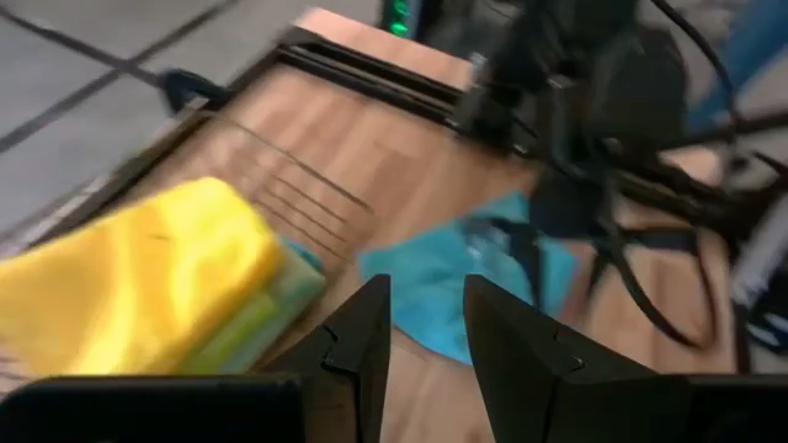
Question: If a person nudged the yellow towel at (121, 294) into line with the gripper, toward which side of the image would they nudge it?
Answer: right

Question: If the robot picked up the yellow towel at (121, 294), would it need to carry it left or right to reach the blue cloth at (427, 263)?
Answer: right

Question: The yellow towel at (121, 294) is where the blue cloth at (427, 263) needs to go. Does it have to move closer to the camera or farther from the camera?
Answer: closer

